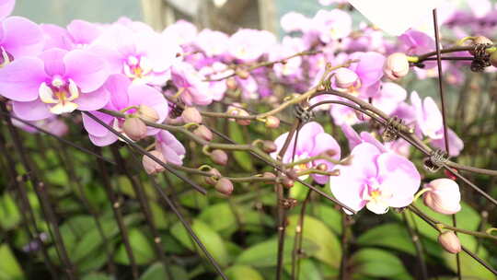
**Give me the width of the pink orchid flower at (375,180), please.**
The breadth of the pink orchid flower at (375,180) is about 8.1 centimetres.

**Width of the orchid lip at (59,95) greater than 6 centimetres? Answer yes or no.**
No

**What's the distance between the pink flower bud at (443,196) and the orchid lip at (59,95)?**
The direct distance between the pink flower bud at (443,196) and the orchid lip at (59,95) works out to 35.1 centimetres.

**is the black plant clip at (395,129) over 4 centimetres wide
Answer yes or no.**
No

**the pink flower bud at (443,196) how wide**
The pink flower bud at (443,196) is approximately 3.1 centimetres in width.

